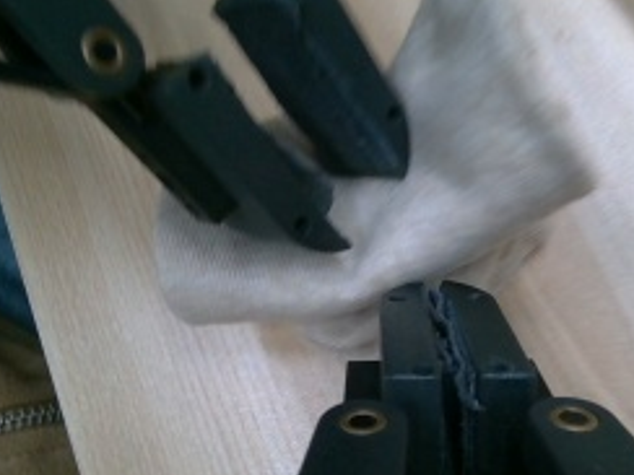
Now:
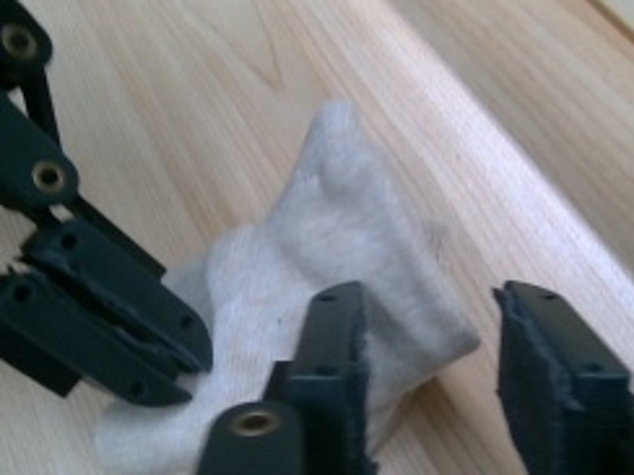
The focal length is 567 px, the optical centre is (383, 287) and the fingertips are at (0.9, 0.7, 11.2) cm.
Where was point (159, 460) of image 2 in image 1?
[235, 309]
